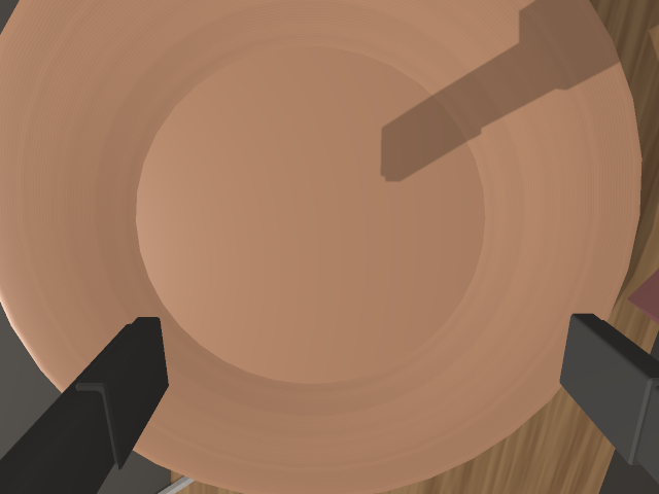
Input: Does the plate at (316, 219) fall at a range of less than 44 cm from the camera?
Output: yes
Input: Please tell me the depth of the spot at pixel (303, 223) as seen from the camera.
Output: 18.5 cm
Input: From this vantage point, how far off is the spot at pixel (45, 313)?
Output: 18.2 cm
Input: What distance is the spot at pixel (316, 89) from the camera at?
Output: 16.9 cm
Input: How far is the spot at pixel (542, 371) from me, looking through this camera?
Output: 19.3 cm
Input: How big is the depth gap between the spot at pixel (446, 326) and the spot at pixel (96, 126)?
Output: 3.4 cm
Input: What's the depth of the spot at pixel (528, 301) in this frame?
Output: 18.9 cm
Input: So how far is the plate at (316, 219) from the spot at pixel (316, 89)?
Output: 5.1 cm
